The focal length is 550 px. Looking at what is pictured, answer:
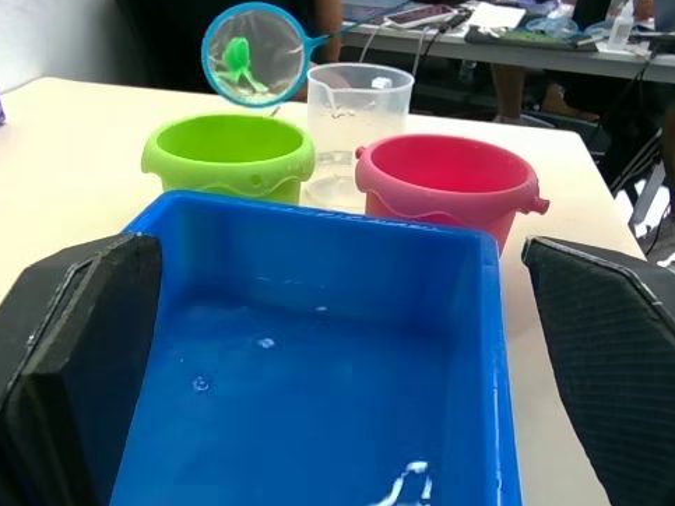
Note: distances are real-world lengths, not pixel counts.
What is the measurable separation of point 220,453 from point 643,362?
0.674 feet

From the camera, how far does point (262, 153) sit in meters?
0.402

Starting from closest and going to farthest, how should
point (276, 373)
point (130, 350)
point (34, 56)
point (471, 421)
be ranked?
1. point (130, 350)
2. point (471, 421)
3. point (276, 373)
4. point (34, 56)

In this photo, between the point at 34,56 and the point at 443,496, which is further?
the point at 34,56

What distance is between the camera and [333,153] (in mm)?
464

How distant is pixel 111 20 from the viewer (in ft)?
3.110

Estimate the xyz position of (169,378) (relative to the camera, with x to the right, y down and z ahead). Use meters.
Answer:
(-0.088, 0.065, 0.278)

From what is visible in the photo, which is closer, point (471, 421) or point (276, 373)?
point (471, 421)

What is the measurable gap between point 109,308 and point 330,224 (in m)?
0.239

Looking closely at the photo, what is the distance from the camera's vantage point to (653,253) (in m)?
1.482

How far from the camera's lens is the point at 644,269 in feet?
0.249

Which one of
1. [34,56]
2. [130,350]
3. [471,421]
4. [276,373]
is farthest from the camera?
[34,56]

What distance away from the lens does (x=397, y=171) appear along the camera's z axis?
15.58 inches

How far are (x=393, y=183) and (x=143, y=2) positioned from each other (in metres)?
0.799

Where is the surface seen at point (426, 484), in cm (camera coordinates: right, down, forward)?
(3.7, 9.8, 22.7)

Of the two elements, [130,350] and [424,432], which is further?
[424,432]

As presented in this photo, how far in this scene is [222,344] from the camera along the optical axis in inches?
12.02

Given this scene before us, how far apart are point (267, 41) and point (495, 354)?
309mm

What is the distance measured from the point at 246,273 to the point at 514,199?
0.534 ft

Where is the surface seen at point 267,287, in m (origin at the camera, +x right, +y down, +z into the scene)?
(-0.043, 0.021, 0.328)

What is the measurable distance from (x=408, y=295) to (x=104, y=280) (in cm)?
25.3

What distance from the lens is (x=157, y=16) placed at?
939 mm

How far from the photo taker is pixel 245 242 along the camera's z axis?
319mm
